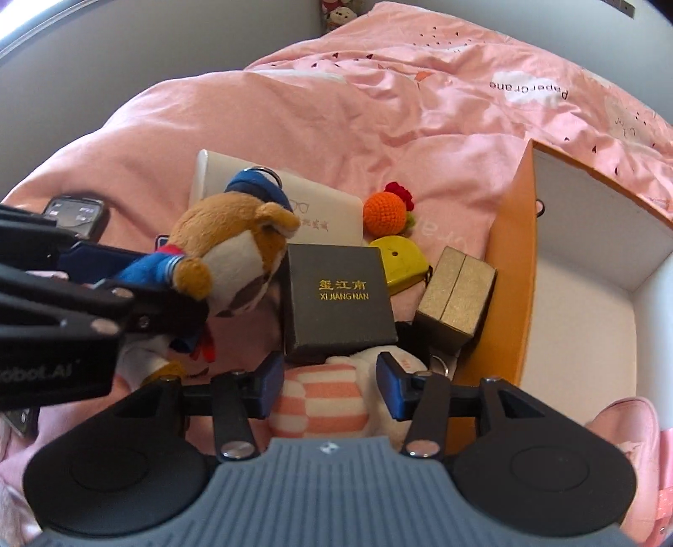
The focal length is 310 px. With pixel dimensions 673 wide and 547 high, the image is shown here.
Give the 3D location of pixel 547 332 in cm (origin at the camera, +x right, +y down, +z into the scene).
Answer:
(19.5, 4.6, 23.4)

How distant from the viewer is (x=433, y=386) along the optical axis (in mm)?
88

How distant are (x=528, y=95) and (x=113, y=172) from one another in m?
0.650

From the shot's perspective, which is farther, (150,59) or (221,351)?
(150,59)

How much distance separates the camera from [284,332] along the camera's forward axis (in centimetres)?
20.4

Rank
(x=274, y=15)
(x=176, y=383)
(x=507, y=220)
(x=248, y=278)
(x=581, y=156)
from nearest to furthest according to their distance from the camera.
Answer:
(x=176, y=383) < (x=248, y=278) < (x=507, y=220) < (x=581, y=156) < (x=274, y=15)

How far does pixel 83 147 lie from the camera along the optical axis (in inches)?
6.23

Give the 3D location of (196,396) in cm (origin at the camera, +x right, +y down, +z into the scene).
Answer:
(-4.0, 3.4, 8.2)

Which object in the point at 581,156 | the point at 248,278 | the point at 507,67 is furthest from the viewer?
the point at 507,67

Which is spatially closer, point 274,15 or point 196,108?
point 196,108

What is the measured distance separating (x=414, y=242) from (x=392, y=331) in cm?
10.1

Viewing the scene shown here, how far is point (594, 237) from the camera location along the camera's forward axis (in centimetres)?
23.1

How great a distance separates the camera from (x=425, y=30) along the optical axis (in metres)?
0.662

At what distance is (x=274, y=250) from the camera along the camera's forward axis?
0.143 meters

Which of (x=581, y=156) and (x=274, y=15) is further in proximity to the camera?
(x=274, y=15)

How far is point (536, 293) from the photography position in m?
0.255

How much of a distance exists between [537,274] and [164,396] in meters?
0.318

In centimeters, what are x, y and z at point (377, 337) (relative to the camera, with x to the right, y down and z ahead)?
(2.9, 3.6, 20.0)

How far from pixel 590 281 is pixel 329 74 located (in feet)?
1.255

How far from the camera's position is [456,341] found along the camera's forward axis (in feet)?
0.662

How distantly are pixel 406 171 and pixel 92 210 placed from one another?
28.7 cm

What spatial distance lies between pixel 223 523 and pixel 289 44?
6.218ft

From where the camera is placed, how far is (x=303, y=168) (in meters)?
0.260
